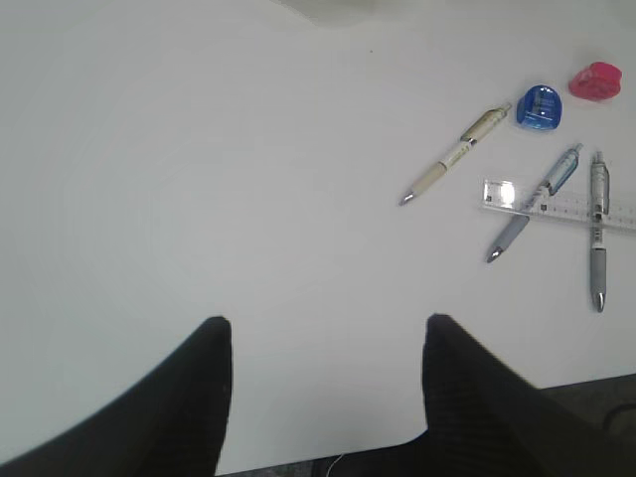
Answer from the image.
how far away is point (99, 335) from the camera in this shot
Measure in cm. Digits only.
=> 40.7
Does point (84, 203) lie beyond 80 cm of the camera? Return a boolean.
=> False
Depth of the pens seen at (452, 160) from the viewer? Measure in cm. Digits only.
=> 45.2
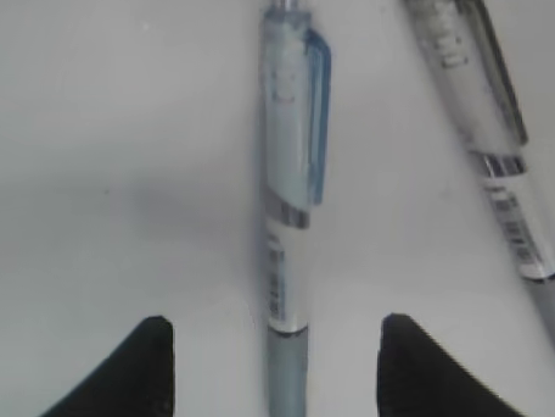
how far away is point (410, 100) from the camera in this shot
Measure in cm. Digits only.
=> 15.1
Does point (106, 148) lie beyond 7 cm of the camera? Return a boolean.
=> True
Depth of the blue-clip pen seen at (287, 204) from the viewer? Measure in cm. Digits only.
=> 15.0
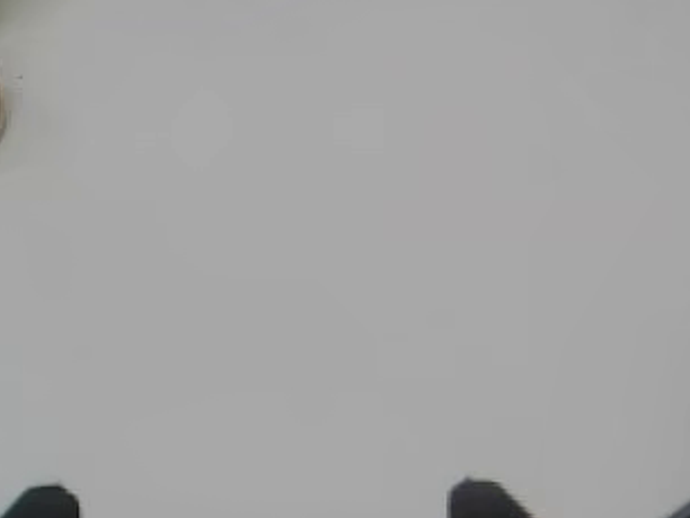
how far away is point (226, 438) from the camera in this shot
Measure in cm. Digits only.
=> 40.1
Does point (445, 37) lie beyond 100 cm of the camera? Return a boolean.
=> False
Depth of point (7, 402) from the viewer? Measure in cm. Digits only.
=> 41.0
